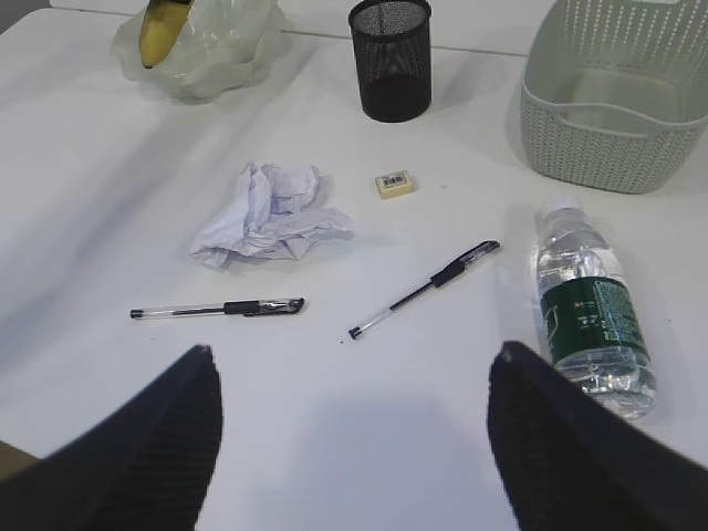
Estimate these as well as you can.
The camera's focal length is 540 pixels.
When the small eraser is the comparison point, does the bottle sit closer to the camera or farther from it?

Closer.

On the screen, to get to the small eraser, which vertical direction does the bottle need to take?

Up.

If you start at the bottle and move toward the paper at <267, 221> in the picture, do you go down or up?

Up.

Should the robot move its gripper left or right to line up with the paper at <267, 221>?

Left.

